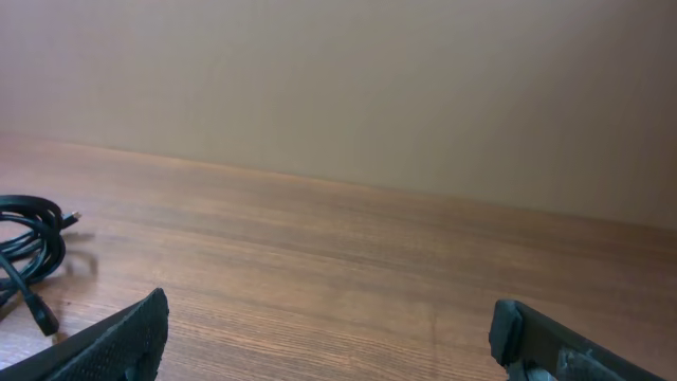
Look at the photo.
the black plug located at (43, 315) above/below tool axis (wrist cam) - Down by 142 mm.
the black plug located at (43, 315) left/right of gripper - Left.
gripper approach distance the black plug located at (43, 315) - 140 mm.
